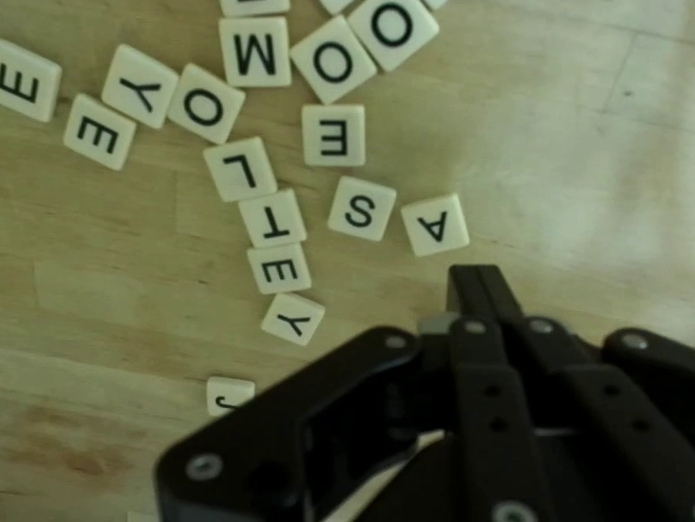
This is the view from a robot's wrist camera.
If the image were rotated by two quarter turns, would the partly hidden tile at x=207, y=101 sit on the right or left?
Right.

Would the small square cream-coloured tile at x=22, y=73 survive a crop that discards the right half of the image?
Yes.

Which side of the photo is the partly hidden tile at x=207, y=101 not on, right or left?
Right.

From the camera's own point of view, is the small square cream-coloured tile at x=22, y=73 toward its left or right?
Left.

